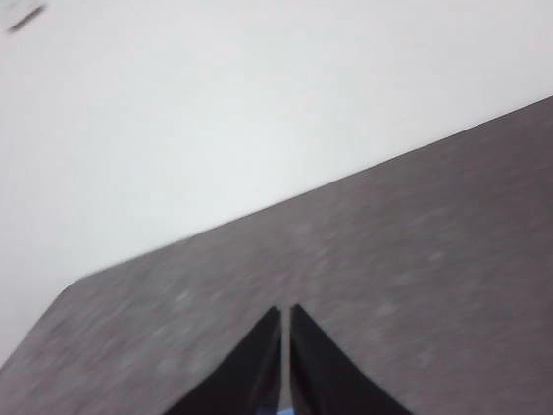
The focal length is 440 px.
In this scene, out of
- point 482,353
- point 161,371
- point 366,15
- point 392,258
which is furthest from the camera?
point 366,15

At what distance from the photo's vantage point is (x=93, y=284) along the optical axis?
3.168ft

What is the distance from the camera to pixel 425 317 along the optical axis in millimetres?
440

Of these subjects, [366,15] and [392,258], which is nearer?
[392,258]

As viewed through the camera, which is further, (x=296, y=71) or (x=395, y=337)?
(x=296, y=71)

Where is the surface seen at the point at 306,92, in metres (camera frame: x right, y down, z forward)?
(0.049, -0.188, 0.725)

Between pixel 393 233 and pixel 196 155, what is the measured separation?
0.412m

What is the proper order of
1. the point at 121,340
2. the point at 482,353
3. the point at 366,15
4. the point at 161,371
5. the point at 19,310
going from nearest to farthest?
the point at 482,353 → the point at 161,371 → the point at 366,15 → the point at 121,340 → the point at 19,310

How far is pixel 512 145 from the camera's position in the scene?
601 mm

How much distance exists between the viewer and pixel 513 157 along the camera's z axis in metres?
0.580

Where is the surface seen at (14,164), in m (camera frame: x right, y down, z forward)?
(-0.527, -0.087, 0.904)

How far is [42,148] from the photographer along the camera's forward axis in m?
0.875

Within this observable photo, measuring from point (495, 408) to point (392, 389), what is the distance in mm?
86

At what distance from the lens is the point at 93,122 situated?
829 millimetres

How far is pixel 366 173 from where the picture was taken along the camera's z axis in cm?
75.3

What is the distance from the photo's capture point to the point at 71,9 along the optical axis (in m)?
0.737

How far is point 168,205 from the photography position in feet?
2.928

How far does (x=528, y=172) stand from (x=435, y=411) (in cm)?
33.1

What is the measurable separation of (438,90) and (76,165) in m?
0.679

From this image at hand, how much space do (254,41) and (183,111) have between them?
0.584 ft

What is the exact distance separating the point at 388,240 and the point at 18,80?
0.712 meters

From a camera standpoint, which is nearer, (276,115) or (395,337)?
(395,337)

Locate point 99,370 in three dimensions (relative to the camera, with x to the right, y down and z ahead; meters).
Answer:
(-0.264, 0.243, 0.664)
